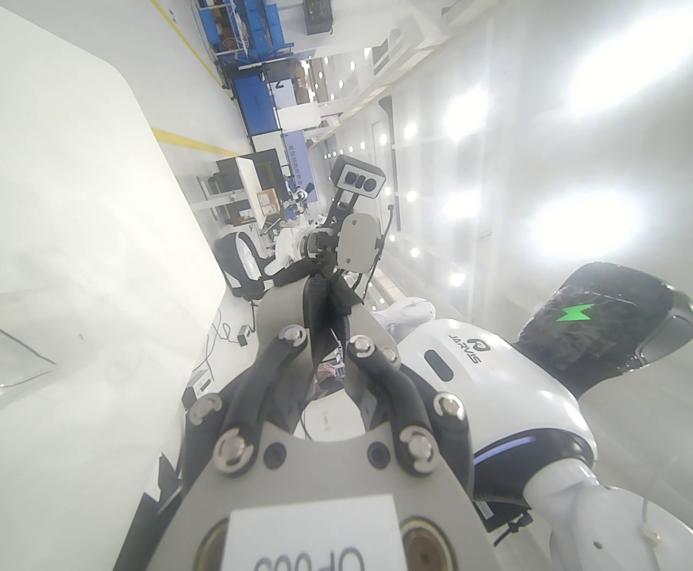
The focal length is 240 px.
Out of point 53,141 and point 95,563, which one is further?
point 53,141

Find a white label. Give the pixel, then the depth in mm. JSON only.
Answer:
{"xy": [319, 526], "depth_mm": 47}

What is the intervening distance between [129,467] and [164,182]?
2.013 feet

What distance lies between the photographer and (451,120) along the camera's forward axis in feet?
15.067

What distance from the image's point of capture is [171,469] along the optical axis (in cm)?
80.1

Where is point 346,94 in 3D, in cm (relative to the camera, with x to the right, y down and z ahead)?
(34.9, -492.7, 629.5)

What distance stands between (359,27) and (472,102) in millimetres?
2541

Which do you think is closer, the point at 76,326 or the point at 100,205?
the point at 76,326

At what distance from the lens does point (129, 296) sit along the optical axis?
40.7cm

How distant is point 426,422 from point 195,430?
6.3 centimetres

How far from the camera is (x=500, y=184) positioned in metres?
4.101

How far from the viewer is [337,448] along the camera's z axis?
0.062m

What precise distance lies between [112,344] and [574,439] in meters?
0.670

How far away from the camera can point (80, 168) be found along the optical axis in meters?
0.385

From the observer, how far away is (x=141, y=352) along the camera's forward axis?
39.7cm

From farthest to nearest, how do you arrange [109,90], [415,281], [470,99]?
[415,281]
[470,99]
[109,90]

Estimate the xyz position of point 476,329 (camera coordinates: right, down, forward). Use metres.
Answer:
(0.278, 0.089, 0.470)

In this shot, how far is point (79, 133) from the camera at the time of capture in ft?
1.317
